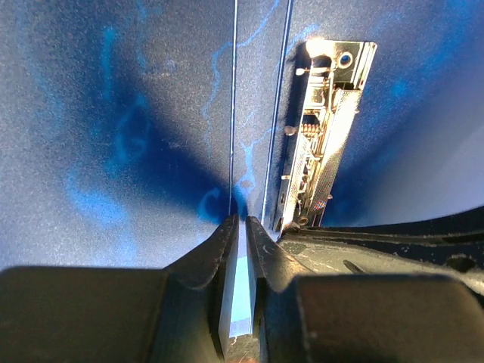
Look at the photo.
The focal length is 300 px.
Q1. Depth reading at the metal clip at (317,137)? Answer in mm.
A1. about 131 mm

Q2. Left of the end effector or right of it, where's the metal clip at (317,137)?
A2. right

